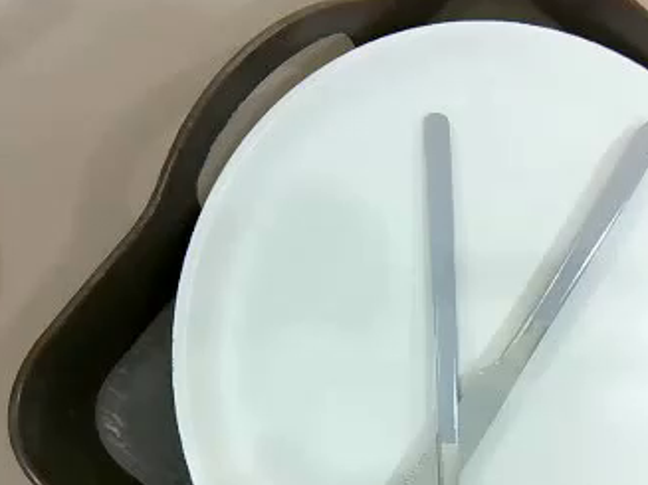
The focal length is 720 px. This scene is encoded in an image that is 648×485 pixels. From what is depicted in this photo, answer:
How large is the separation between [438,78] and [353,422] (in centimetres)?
12.7

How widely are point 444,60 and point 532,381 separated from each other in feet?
0.40

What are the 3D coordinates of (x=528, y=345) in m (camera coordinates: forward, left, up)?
(0.244, -0.072, -0.035)

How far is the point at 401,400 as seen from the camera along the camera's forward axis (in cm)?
23.4

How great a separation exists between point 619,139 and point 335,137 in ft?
0.38

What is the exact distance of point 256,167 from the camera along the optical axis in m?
0.24

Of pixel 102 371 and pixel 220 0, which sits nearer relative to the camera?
pixel 102 371

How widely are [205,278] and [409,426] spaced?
3.26 inches

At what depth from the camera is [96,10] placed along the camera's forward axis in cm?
26.7

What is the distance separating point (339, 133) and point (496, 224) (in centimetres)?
6.6

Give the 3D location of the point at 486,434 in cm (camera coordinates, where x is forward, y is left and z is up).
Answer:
(23.6, -5.6, -6.5)

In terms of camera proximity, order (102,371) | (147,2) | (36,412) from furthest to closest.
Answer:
1. (147,2)
2. (102,371)
3. (36,412)

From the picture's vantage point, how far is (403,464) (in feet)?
0.75

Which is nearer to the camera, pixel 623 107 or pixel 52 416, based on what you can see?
pixel 52 416

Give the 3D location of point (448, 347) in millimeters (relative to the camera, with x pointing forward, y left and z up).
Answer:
(239, -42, -35)

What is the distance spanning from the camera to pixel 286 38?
0.824 feet

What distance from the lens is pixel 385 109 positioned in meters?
0.25

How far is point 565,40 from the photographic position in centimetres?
26.8

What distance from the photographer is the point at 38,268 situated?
24.0cm

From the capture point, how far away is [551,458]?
0.24 metres

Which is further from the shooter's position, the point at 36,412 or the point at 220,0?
the point at 220,0

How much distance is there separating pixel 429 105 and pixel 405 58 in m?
0.02

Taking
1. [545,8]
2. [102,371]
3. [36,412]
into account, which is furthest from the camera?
[545,8]
